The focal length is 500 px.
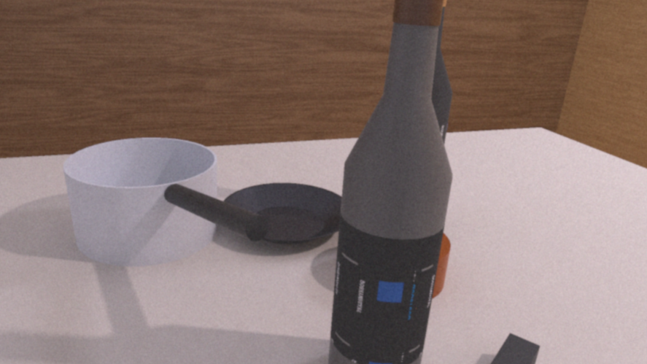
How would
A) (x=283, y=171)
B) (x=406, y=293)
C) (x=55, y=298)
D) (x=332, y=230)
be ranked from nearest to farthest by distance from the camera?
1. (x=406, y=293)
2. (x=55, y=298)
3. (x=332, y=230)
4. (x=283, y=171)

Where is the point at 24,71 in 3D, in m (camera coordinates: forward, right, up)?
(2.474, -1.467, 0.544)

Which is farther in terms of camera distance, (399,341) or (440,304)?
(440,304)

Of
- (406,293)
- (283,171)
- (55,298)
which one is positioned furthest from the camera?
(283,171)

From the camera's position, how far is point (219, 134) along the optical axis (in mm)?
2914

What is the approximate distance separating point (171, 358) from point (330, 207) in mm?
323

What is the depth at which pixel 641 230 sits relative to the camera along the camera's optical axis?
2.357ft

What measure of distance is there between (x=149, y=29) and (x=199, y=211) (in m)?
2.396

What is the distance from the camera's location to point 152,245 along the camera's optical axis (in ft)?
1.804

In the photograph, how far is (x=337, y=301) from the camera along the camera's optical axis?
1.255 ft

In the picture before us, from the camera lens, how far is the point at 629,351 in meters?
0.473

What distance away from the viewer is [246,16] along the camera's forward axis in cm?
271.7

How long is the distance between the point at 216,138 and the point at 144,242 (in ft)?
7.976

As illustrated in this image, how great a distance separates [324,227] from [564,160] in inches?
23.26

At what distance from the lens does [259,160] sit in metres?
0.892

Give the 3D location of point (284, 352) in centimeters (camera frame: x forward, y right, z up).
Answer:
(44.4, -3.5, -15.0)

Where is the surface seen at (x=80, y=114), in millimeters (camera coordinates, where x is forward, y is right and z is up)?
(2632, -1267, 350)

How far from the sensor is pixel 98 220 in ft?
1.757

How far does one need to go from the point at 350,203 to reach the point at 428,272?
0.246 ft

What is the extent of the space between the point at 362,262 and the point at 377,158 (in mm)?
75

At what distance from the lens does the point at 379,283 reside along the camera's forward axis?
349mm

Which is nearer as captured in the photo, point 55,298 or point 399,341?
point 399,341
